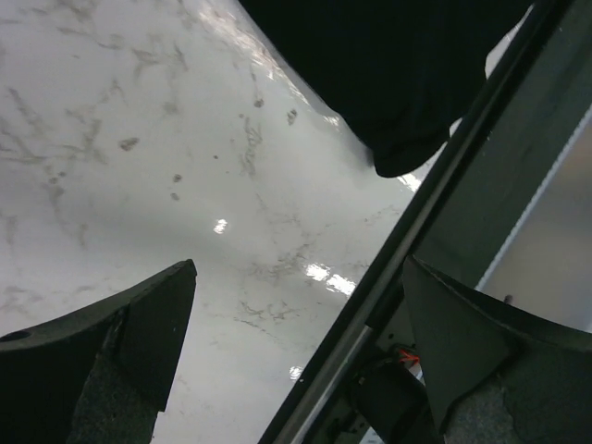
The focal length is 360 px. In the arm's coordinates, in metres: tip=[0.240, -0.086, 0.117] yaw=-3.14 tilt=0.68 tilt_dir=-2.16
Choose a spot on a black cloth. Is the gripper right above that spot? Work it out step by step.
Black cloth: pixel (398, 65)
Where the gripper would land: (230, 202)
Gap right in the picture: about 0.110 m
Gap up in the picture: about 0.088 m
Picture right, in the arm's axes = (cos(yaw), sin(yaw)) = (cos(-3.14), sin(-3.14)) = (-1.000, -0.002)
Picture up, in the arm's axes = (-sin(yaw), cos(yaw)) = (0.002, -1.000)
Move = gap right * picture right + gap up * picture up = 0.110 * (-1.000, -0.002) + 0.088 * (0.002, -1.000) = (-0.110, -0.088) m
Target = tip + move = (0.240, -0.086) + (-0.110, -0.088) = (0.130, -0.174) m
Distance to move = sqrt((-0.110)^2 + (-0.088)^2) = 0.141 m
Lined up (within 0.02 m)? 0.141 >= 0.02, so no
